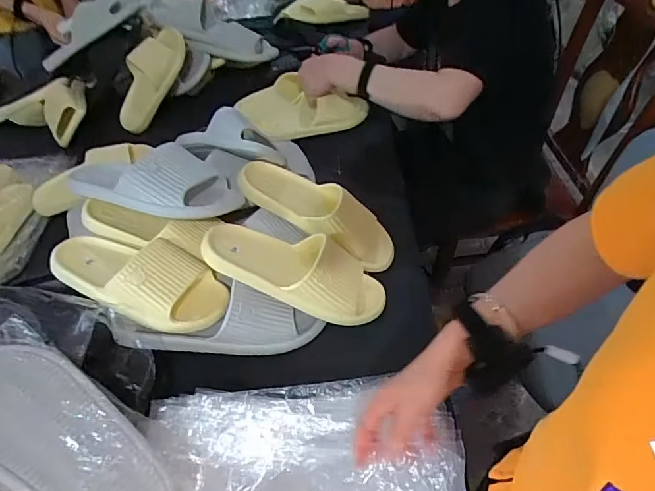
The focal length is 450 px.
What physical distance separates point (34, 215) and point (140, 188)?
0.37m

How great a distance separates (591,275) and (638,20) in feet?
3.63

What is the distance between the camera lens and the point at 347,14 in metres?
1.41

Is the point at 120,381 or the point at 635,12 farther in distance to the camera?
the point at 635,12

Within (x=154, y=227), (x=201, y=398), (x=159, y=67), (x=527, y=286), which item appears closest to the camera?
(x=527, y=286)

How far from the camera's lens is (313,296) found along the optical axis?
0.60 metres

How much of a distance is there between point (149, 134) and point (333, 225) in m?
0.73

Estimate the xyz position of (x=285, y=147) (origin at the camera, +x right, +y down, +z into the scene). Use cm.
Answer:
(-8.4, -19.9, 92.4)

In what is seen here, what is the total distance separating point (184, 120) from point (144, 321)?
777mm

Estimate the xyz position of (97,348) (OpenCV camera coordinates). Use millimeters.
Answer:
(-271, 121, 535)

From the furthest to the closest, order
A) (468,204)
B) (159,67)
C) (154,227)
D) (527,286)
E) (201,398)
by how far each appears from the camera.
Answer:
(468,204) > (159,67) > (154,227) > (201,398) > (527,286)

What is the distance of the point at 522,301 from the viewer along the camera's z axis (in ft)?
1.32

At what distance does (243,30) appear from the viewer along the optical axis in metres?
1.25

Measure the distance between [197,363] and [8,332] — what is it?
8.65 inches

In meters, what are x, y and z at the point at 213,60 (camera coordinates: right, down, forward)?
(-0.296, -0.480, 1.196)

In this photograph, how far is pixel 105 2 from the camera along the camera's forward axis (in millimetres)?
1129

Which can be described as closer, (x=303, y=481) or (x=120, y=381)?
(x=303, y=481)

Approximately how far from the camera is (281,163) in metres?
0.76

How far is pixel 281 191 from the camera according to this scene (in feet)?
2.38

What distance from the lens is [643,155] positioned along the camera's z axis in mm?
1053

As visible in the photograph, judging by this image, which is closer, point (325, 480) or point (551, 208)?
point (325, 480)

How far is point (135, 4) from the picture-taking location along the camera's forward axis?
1.19m

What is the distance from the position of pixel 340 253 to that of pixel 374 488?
32.7 cm
